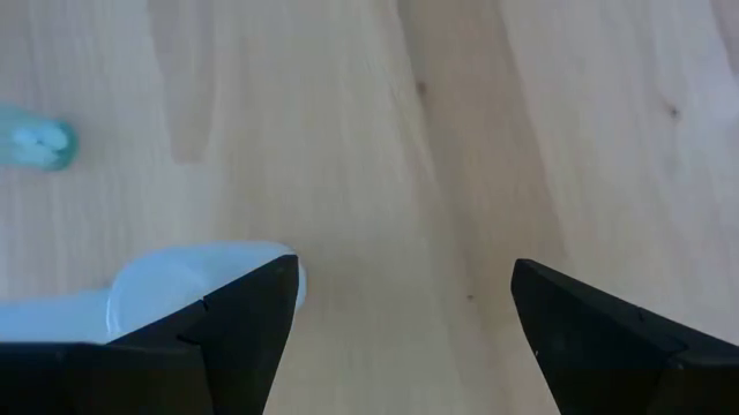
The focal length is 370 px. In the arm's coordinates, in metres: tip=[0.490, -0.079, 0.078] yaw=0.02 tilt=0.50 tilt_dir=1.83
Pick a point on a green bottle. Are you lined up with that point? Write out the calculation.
Green bottle: at (37, 141)
Going straight down, the gripper lands at: (411, 272)
Offset right in the image ≈ -0.147 m
Offset up in the image ≈ 0.051 m
Image right, in the arm's axes = (cos(yaw), sin(yaw)) = (cos(0.02), sin(0.02)) = (1.000, 0.020)
Image up, in the arm's axes = (-sin(yaw), cos(yaw)) = (-0.020, 1.000)
Move = offset right * image right + offset up * image up = -0.147 * (1.000, 0.020) + 0.051 * (-0.020, 1.000) = (-0.148, 0.048) m
Target = tip + move = (0.490, -0.079) + (-0.148, 0.048) = (0.342, -0.031) m
Distance to move = sqrt((-0.148)^2 + 0.048^2) = 0.156 m
Lined up (within 0.02 m)? 0.156 >= 0.02, so no
